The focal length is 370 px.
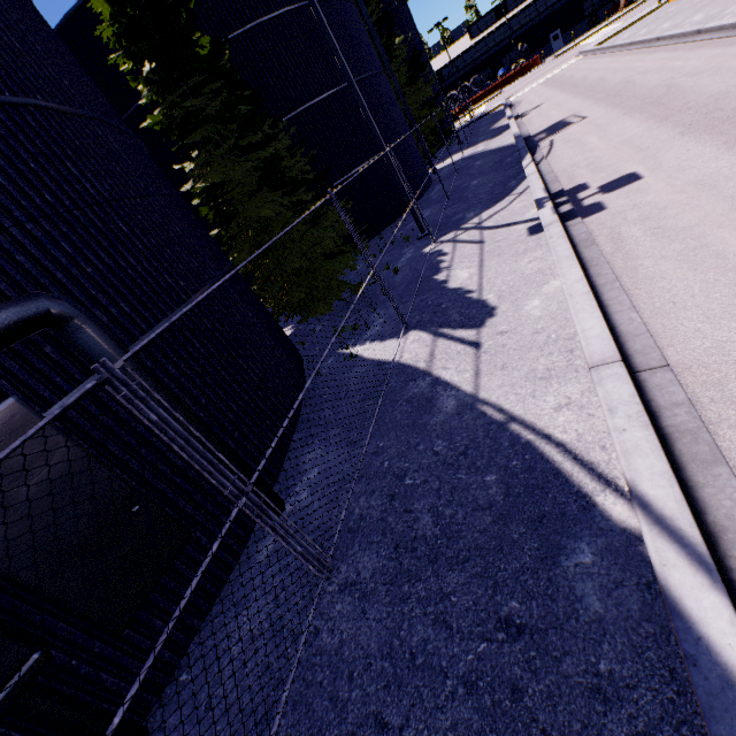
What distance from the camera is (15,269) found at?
3938 millimetres

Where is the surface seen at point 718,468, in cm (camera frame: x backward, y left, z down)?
(-301, -287, 82)

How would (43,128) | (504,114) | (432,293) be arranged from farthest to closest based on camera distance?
(504,114) > (432,293) > (43,128)

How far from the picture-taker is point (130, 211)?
18.6ft

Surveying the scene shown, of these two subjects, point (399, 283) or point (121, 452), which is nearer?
point (121, 452)

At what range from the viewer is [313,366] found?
9.26 meters

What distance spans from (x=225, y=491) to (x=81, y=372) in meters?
2.40

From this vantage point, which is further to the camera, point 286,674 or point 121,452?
point 121,452

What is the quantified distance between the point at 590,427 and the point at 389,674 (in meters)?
3.24

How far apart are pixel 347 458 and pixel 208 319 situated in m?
3.32

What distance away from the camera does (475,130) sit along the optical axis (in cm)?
3203

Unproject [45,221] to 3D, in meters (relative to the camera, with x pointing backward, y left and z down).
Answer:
(-4.36, 3.82, -1.74)

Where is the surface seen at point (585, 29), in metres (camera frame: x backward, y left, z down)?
(-56.41, -33.40, -51.91)

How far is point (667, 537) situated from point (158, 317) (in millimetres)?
6112

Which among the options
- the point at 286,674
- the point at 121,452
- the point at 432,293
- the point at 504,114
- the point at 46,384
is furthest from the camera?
the point at 504,114

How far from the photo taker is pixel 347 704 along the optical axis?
306 cm

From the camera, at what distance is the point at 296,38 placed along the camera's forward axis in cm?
1498

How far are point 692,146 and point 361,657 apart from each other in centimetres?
1119

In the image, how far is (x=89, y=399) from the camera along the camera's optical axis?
415 cm

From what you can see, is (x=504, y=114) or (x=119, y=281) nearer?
(x=119, y=281)

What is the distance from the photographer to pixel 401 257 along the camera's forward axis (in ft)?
42.1

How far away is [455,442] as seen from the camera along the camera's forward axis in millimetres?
5074

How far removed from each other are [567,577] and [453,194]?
53.3ft
